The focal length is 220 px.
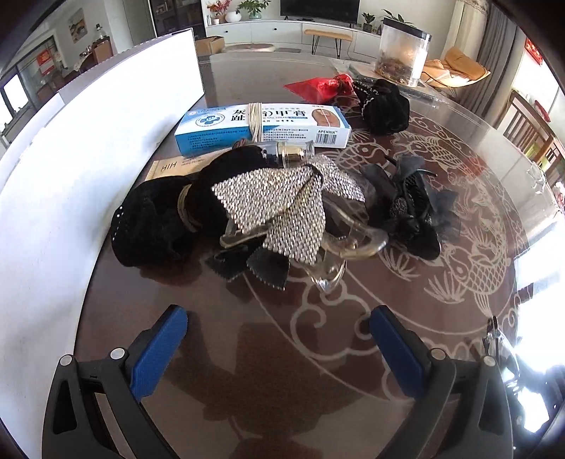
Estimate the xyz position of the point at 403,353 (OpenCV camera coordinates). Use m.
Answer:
(0.052, 0.044, 0.069)

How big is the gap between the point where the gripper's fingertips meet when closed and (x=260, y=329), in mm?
24

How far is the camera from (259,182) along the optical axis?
0.08 m

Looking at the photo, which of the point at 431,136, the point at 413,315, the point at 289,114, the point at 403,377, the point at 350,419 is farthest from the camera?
the point at 431,136

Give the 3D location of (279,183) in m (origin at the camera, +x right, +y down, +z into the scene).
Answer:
(0.001, -0.024, 0.082)

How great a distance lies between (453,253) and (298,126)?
15.7cm

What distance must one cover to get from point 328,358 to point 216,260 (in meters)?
0.08

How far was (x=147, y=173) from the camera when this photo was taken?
0.16 m

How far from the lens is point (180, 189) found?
11.2 centimetres

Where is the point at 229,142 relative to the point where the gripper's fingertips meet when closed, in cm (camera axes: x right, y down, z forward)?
(-3.7, -11.6, 2.4)

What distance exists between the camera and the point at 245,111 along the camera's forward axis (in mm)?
157

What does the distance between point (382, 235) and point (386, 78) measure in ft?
1.14

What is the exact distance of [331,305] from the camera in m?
0.12

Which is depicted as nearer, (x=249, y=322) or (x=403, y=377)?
(x=403, y=377)

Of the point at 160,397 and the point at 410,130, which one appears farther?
the point at 410,130

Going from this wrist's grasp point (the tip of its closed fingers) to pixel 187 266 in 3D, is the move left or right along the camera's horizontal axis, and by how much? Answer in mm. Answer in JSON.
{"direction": "left", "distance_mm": 55}

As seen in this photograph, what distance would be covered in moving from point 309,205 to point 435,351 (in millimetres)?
80

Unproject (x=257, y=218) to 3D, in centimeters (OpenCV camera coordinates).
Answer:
(-0.6, -0.9, 7.4)

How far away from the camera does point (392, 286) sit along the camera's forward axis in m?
0.12

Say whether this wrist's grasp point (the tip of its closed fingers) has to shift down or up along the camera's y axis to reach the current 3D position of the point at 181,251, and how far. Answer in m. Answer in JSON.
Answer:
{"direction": "up", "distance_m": 0.031}

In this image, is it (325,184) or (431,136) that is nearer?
(325,184)

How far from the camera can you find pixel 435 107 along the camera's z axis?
241mm

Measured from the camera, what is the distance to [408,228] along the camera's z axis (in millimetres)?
105

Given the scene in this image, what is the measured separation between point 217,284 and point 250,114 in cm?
13.3

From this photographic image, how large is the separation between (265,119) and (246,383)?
0.18 m

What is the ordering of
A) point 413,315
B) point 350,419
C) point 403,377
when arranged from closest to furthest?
point 403,377 < point 350,419 < point 413,315

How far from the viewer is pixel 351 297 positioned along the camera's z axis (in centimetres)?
11.8
